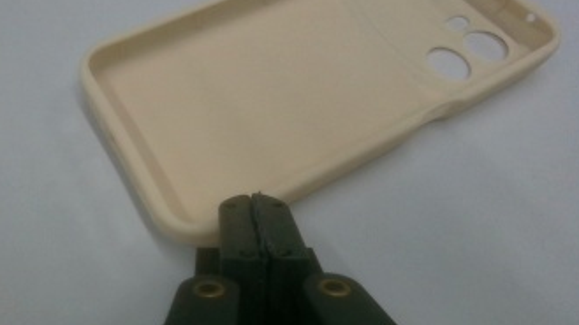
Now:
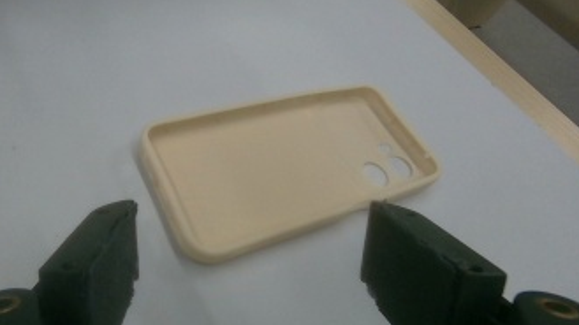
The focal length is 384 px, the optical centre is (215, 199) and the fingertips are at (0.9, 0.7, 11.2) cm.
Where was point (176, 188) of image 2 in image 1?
[143, 138]
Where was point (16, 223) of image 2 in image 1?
out of view
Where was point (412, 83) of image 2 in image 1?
out of view
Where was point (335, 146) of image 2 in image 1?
[380, 34]
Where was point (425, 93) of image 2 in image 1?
out of view
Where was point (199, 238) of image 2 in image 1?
[182, 208]
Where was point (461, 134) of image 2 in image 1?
out of view
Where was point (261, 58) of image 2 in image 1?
out of view
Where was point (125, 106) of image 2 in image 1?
[61, 32]
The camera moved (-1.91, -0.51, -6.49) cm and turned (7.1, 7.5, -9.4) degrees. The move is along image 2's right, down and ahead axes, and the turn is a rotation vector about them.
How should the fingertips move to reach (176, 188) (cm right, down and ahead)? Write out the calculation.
Same point in image 1: (143, 138)
Lens distortion: small
With the camera's turn undone = (143, 138) rotated by (-7.1, -7.5, 9.4) degrees = (98, 170)
Parallax in x = 98 - 176 = -78 px
Pixels from centre = 98 - 215 = -117 px
Depth = (focal length × move right - pixels from centre × move ahead) / parallax = (384 × (-1.91) - (-117) × (-6.49)) / (-78) = (-733.44 - 759.33) / (-78) = -1492.77 / (-78) = 19.1 cm
Right of the camera = (x - centre x) × depth / focal length = (176 - 215) × 19.1 / 384 = -1.9 cm
Down from the camera = (y - centre y) × depth / focal length = (188 - 199) × 19.1 / 384 = -0.5 cm
From the fingertips = (right, down, depth) - fingertips = (-1.9, -0.5, 19.1) - (0.9, 0.7, 11.2) = (-2.8, -1.2, 7.9) cm
Between the fingers? no
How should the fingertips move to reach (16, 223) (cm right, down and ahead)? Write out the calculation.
Same point in image 1: out of view, so can't triangulate
Depth ≈ 16.7 cm
Right of the camera = (x - centre x) × depth / focal length = (16 - 215) × 16.7 / 384 = -8.7 cm
Down from the camera = (y - centre y) × depth / focal length = (223 - 199) × 16.7 / 384 = 1.0 cm
From the fingertips = (right, down, depth) - fingertips = (-8.7, 1.0, 16.7) - (0.9, 0.7, 11.2) = (-9.6, 0.3, 5.5) cm
Between the fingers? no
